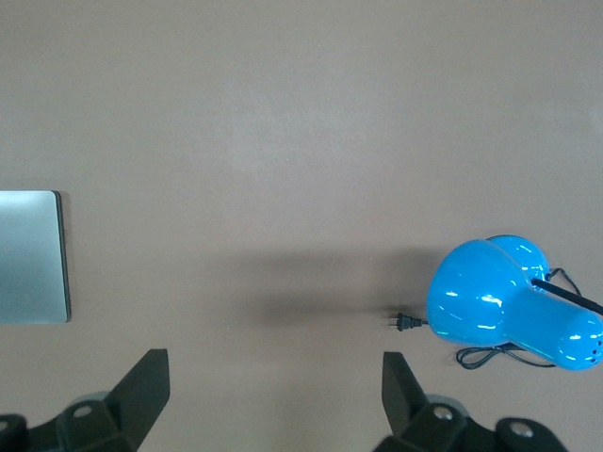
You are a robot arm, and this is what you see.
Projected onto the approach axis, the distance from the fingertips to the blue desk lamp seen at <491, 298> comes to 17.7 centimeters.
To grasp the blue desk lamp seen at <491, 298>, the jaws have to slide right.
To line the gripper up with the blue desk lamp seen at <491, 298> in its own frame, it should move 19.1 centimeters right and 2.9 centimeters down.
